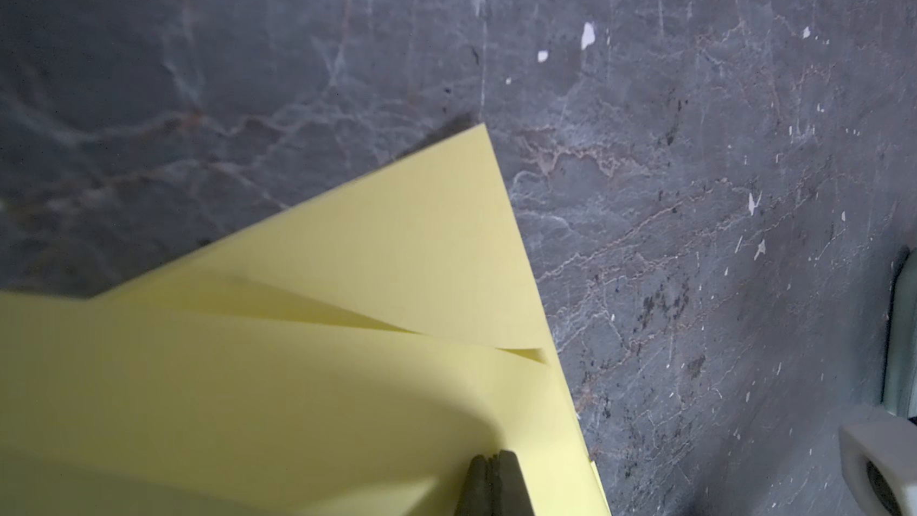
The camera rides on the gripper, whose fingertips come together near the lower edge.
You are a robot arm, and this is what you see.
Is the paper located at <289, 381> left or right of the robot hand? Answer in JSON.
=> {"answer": "left"}
